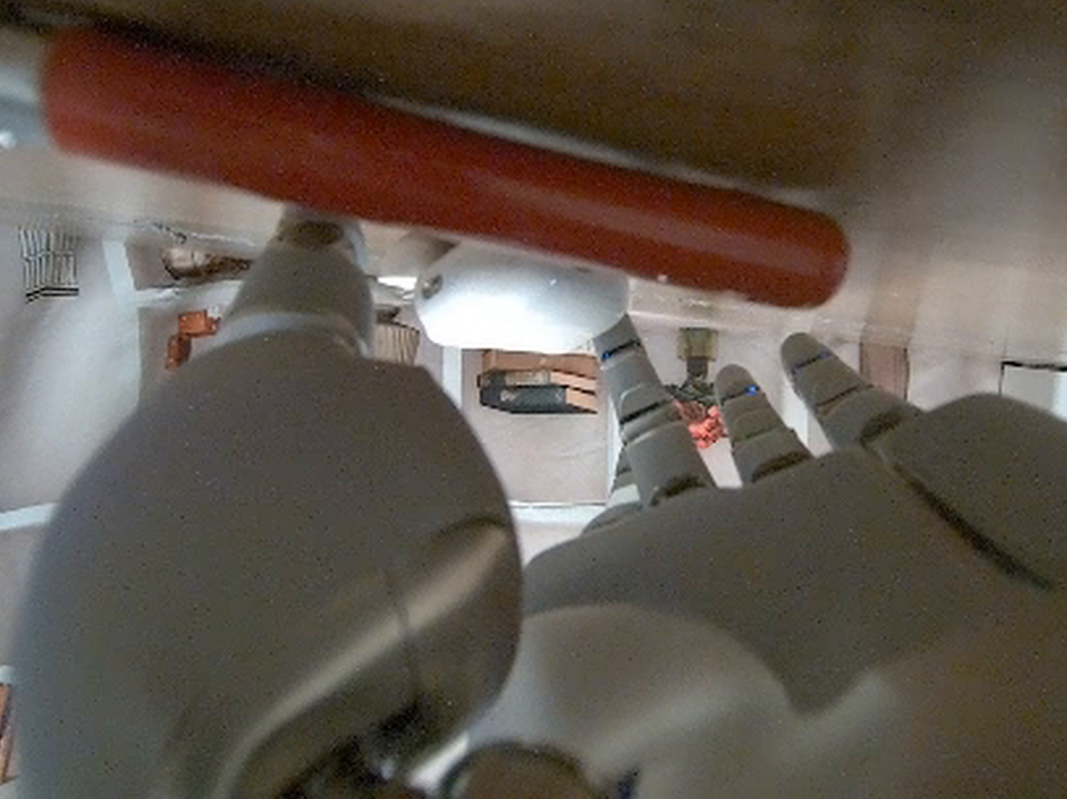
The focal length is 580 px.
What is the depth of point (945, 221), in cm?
8.6
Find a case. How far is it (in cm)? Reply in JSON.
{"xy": [517, 302], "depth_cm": 14.0}
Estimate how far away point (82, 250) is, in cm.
57.9
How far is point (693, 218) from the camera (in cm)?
6.7
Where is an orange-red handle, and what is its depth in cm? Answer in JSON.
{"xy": [428, 171], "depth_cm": 5.9}
